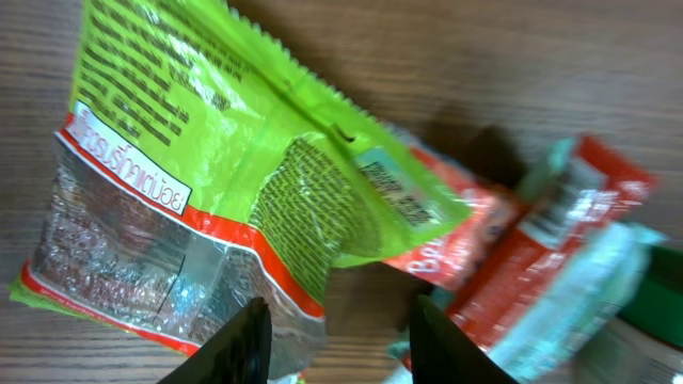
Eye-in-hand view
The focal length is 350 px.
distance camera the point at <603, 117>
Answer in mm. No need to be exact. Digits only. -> 168
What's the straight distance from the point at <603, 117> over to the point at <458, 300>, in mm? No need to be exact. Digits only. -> 115
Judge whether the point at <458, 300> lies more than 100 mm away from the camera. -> Yes
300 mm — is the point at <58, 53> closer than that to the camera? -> Yes
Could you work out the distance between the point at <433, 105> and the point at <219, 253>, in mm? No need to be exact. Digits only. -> 110
